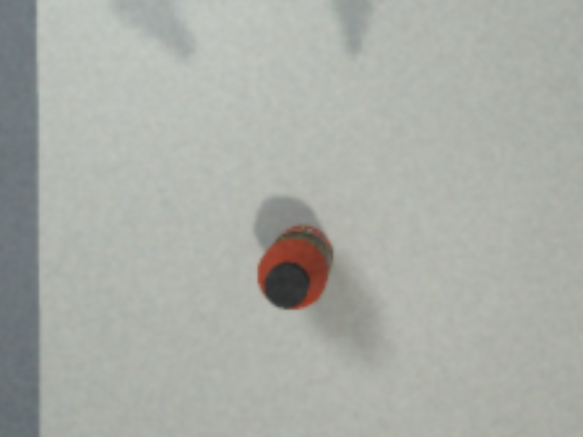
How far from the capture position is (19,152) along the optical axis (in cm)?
118.6

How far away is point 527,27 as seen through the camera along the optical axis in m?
0.474

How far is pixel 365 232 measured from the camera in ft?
1.679

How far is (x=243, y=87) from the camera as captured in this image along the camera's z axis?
20.04 inches

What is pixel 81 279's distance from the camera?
54.9cm

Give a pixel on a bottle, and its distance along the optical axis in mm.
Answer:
[295,269], 406 mm

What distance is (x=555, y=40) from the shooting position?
0.472m

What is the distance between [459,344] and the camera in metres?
0.514
